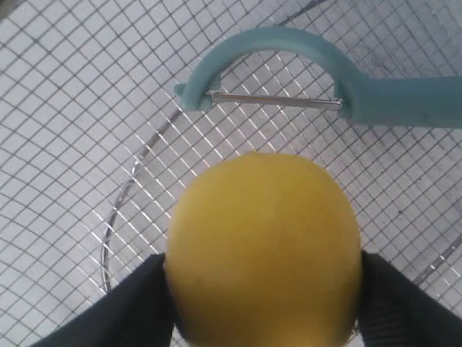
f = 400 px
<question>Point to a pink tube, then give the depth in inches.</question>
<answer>This photo doesn't show any pink tube.</answer>
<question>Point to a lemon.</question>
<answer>(265, 262)</answer>
